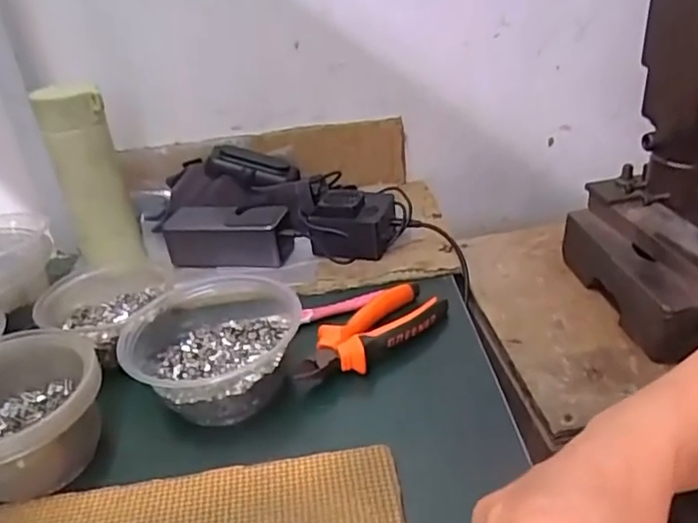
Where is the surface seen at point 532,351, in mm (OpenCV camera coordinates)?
(154, 76, 504)

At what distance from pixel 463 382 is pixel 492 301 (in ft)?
0.347

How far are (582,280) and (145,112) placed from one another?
1.854 ft

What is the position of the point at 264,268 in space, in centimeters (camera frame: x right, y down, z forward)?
(-8.6, 0.7, 61.1)

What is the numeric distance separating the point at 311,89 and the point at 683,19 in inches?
16.29

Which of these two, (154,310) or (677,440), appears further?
(154,310)

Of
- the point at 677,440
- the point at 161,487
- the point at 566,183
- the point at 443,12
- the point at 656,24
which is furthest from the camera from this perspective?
the point at 566,183

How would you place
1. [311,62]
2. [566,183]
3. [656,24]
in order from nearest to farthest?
[656,24] → [311,62] → [566,183]

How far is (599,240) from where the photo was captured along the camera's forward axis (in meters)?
0.559

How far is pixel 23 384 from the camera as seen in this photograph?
1.460 feet

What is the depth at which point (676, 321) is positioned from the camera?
452 mm

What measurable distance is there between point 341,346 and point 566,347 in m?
0.191

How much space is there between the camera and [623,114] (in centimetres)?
73.2

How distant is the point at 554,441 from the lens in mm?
429

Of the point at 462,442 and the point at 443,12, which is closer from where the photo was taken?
the point at 462,442

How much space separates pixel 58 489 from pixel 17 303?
0.225 metres

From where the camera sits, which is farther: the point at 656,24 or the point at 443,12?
the point at 443,12

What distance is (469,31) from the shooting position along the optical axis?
672 mm

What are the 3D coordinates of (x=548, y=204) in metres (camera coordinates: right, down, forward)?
(0.262, -0.075, 0.794)

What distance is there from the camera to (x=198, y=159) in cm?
74.9

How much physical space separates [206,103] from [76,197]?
0.724 feet

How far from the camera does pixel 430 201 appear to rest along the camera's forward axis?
2.388 feet

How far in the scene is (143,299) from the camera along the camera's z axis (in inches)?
21.84
